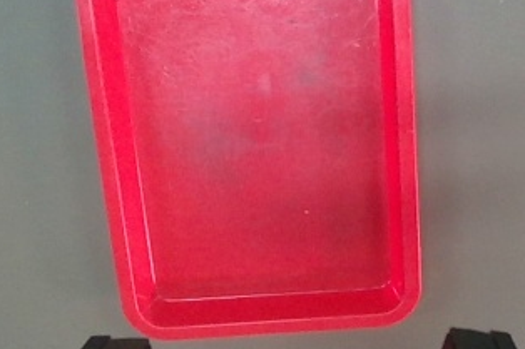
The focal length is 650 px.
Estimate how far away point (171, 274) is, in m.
0.589
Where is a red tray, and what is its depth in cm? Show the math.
Location: (249, 69)
Opposite edges: (98, 149), (414, 129)
Size in pixels = √((414 - 98)² + (149 - 129)²) = 317 px
Real size ≈ 26.3 cm
Distance from the camera = focal length × real size / size in pixels = 650 × 26.3 / 317 = 53.9 cm
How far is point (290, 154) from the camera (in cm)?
56.6
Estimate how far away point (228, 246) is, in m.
0.584
